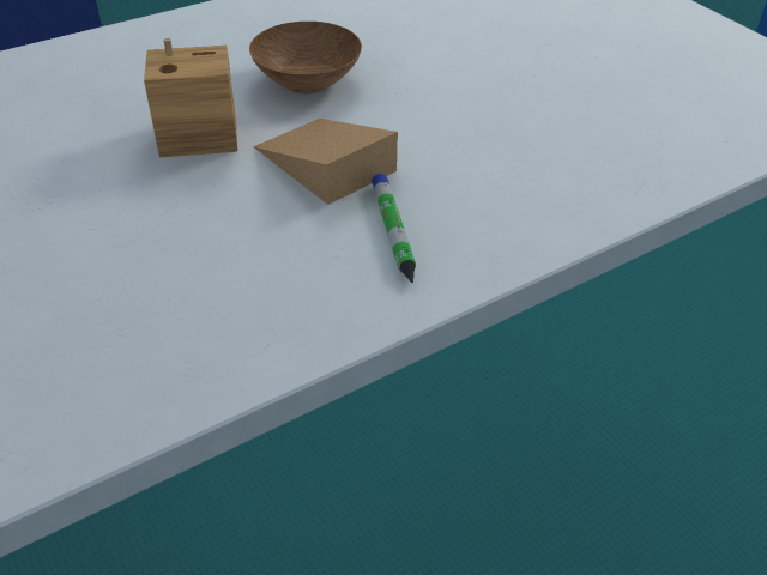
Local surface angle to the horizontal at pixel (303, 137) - 20 degrees
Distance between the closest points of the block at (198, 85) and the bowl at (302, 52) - 4.0 centimeters
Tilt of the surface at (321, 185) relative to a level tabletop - 90 degrees
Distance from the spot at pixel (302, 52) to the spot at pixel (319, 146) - 19.1 centimeters
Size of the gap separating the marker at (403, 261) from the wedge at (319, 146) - 0.4 centimeters
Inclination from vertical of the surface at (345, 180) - 0 degrees
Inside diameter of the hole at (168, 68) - 1.6 centimeters
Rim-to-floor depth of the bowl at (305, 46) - 3.2 centimeters
